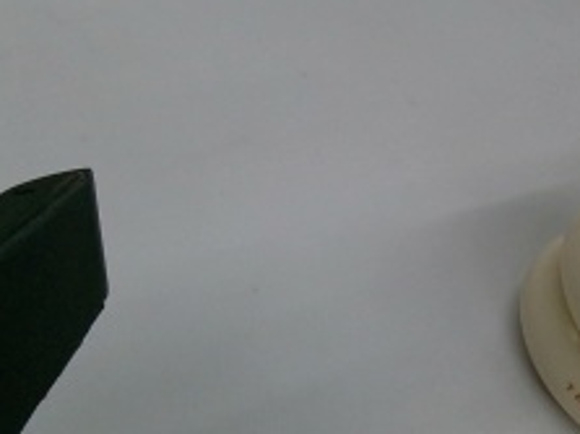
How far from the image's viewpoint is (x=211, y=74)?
30.2 cm

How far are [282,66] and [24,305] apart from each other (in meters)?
0.26

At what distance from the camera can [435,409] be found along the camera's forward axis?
0.704 ft

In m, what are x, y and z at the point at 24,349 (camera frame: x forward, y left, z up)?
(0.073, 0.032, -0.016)

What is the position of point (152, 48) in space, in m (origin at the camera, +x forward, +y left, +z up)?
(0.304, 0.073, 0.091)

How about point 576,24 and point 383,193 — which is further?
point 576,24

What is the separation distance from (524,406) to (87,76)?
24.9cm

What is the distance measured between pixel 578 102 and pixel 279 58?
19.7cm

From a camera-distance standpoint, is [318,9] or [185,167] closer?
[185,167]

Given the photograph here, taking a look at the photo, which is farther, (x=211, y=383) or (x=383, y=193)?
(x=383, y=193)

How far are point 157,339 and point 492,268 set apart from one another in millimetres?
151

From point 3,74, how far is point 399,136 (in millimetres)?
197

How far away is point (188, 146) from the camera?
10.58 inches

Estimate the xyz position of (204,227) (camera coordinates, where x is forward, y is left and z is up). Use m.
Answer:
(0.244, 0.036, -0.004)

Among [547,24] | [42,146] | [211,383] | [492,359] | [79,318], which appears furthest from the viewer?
[547,24]

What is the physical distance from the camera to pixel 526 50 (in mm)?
376

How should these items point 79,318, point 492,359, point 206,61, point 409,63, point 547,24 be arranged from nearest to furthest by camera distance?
point 79,318 < point 492,359 < point 206,61 < point 409,63 < point 547,24

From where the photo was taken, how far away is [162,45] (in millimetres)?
307

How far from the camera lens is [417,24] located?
367 millimetres

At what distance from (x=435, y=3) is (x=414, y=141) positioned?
5.78 inches

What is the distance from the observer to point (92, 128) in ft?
0.87

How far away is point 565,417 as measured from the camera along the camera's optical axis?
22.1 centimetres

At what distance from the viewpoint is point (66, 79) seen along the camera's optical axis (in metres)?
0.28
